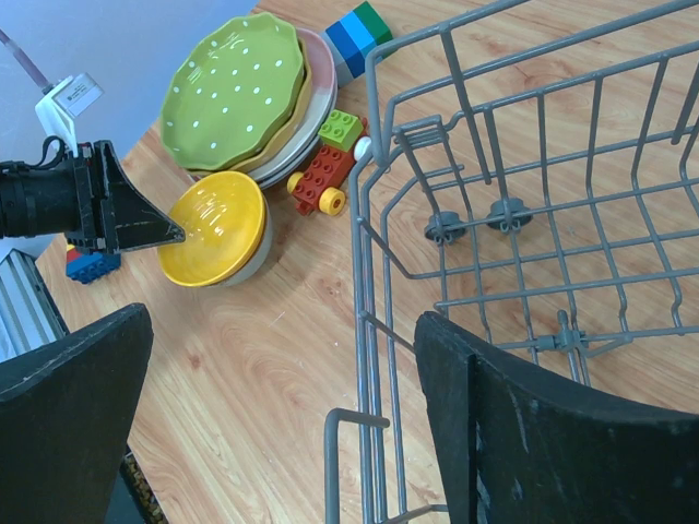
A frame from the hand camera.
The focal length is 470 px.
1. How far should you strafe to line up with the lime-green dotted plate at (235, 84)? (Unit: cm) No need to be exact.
7cm to the left, more or less.
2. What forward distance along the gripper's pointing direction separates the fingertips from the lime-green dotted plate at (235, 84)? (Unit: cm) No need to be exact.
Roughly 41cm.
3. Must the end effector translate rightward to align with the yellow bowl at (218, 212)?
No
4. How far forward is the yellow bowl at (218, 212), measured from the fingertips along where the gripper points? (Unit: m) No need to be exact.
0.26m ahead.
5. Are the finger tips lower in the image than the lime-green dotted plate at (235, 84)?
Yes.
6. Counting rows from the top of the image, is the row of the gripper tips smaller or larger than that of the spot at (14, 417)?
The row number is smaller for the gripper tips.
